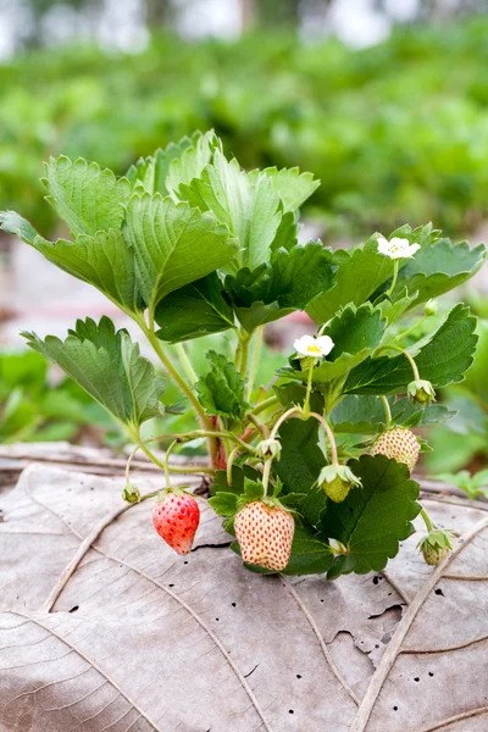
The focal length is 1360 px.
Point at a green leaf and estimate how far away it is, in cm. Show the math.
Location: (106, 369)
Endpoints: (23, 333), (159, 409)
Apparent span = sqrt((159 - 23)^2 + (409 - 333)^2) = 156 px
True span: about 7.7 cm
Distance = focal length * true span / apparent span = 1360 * 7.7 / 156 = 67.1 cm
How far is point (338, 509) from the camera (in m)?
0.67
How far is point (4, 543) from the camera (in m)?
0.76
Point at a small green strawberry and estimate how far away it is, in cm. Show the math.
Location: (398, 445)
Endpoints: (376, 439), (419, 453)
Apparent span = sqrt((419 - 376)^2 + (453 - 439)^2) = 45 px
True span: about 2.2 cm
Distance = focal length * true span / apparent span = 1360 * 2.2 / 45 = 66.5 cm
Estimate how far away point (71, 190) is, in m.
0.68
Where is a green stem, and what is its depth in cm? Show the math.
Location: (182, 387)
Endpoints: (144, 323), (216, 456)
Apparent span = sqrt((216 - 144)^2 + (456 - 323)^2) = 151 px
True span: about 7.7 cm
Distance = focal length * true span / apparent span = 1360 * 7.7 / 151 = 69.4 cm
